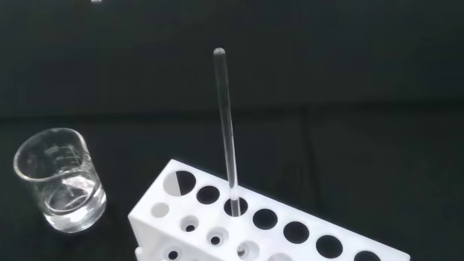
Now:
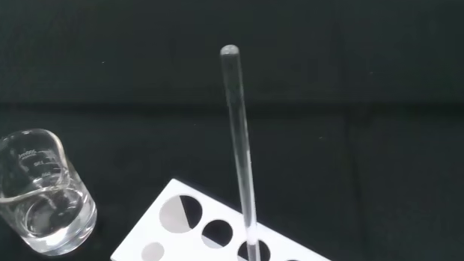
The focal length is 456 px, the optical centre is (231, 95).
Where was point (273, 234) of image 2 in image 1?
[250, 192]
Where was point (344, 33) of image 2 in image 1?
[301, 52]
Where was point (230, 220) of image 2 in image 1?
[217, 186]
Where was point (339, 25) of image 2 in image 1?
[297, 46]
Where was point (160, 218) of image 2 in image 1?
[163, 186]
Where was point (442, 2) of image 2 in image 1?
[379, 26]
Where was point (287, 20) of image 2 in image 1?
[254, 43]
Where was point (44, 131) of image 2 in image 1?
[69, 130]
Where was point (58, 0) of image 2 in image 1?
[57, 31]
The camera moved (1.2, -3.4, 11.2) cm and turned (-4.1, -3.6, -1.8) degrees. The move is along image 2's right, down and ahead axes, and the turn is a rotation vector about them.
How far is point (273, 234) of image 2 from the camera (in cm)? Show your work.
In image 1: (250, 192)
Lens distortion: small
With the camera's turn undone = (250, 192) rotated by (4.1, 3.6, 1.8) degrees = (276, 160)
Parallax in y = 160 - 234 = -74 px
Pixels from centre = 160 - 95 = 65 px
Depth = (focal length · move down - pixels from centre · move ahead) / parallax = (456 · (-3.4) - 65 · 11.2) / (-74) = (-1550.4 - 728) / (-74) = -2278.4 / (-74) = 30.8 cm
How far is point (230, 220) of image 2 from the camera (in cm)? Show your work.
In image 1: (217, 186)
Lens distortion: small
With the camera's turn undone = (217, 186) rotated by (4.1, 3.6, 1.8) degrees = (243, 152)
Parallax in y = 152 - 220 = -68 px
Pixels from centre = 152 - 95 = 57 px
Depth = (focal length · move down - pixels from centre · move ahead) / parallax = (456 · (-3.4) - 57 · 11.2) / (-68) = (-1550.4 - 638.4) / (-68) = -2188.8 / (-68) = 32.2 cm
